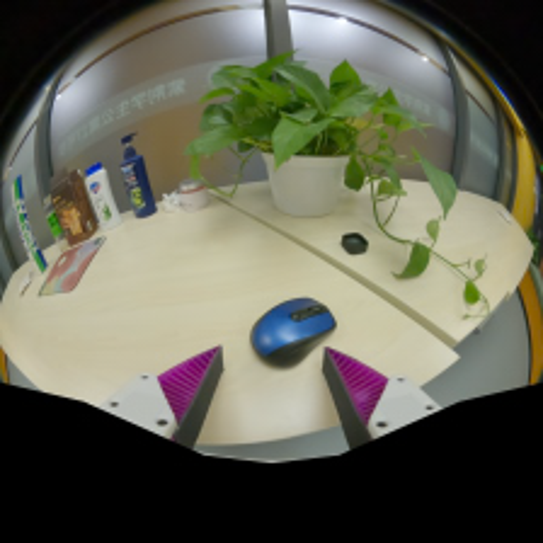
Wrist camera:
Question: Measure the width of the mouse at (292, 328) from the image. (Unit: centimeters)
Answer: 5.3 centimeters

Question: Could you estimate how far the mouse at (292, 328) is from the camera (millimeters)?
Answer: 194 millimeters

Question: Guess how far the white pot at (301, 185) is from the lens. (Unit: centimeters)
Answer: 36.3 centimeters

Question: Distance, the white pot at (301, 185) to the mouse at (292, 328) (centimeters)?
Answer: 27.2 centimeters

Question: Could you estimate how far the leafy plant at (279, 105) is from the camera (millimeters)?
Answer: 268 millimeters

